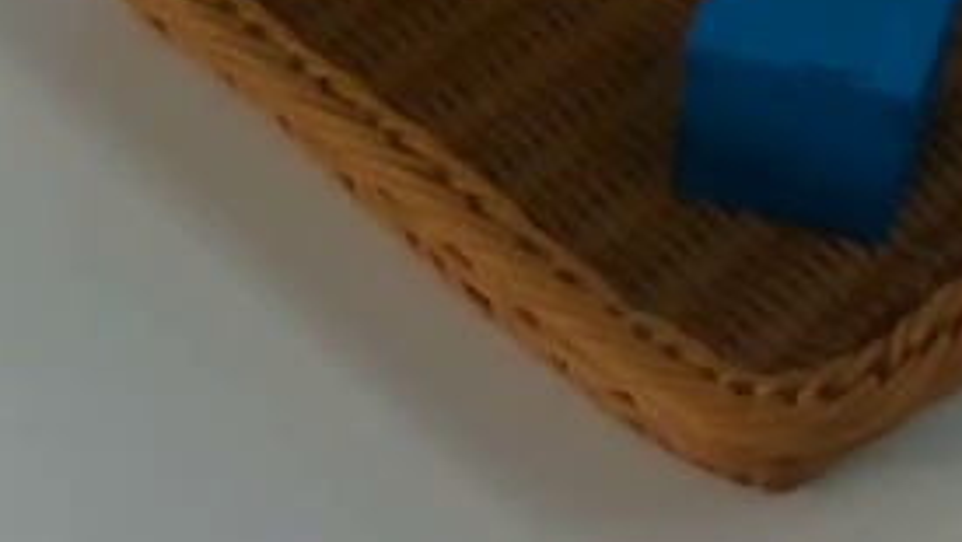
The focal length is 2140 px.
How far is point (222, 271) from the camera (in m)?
0.508
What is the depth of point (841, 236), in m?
0.491
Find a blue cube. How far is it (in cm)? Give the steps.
Location: (820, 29)
Edge pixels: (692, 35), (932, 99)
Size in the image = √((932 - 692)² + (99 - 35)²) = 248 px
Real size ≈ 5.1 cm
Distance from the camera = focal length · real size / size in the image = 2140 · 5.1 / 248 = 44.0 cm
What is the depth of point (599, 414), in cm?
47.6
